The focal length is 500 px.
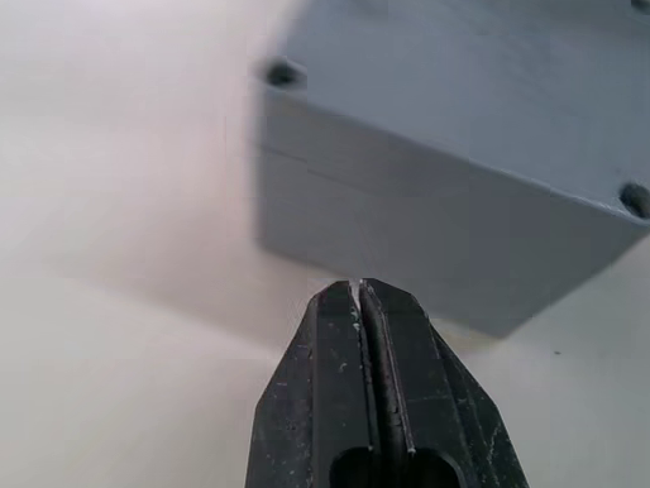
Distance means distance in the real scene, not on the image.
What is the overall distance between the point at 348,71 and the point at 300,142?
0.65 inches

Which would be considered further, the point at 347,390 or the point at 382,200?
the point at 382,200

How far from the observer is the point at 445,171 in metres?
0.096

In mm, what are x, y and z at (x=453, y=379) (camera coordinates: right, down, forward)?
(17, 18, 67)

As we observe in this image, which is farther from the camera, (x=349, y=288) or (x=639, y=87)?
(x=639, y=87)

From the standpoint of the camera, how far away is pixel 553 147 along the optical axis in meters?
0.097

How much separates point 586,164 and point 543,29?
4.1cm

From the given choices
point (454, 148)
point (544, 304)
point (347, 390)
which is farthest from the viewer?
point (544, 304)

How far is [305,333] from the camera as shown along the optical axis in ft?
0.243

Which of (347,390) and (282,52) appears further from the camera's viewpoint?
(282,52)

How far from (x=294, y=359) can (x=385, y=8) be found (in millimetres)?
83

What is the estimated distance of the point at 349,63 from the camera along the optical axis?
0.328 feet

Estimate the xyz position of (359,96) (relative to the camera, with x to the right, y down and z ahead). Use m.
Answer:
(0.006, -0.028, 0.095)

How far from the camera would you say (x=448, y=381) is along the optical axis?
0.066m

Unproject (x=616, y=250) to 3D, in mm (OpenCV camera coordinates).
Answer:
(58, 1, 100)

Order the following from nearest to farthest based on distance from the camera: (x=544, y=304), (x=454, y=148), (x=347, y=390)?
(x=347, y=390), (x=454, y=148), (x=544, y=304)

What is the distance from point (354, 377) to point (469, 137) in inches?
2.10

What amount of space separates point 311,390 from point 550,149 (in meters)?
0.067

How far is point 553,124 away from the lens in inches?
3.98

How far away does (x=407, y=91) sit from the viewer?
0.323ft

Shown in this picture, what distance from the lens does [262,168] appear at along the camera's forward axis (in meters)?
0.114

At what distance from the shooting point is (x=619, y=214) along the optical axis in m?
0.093
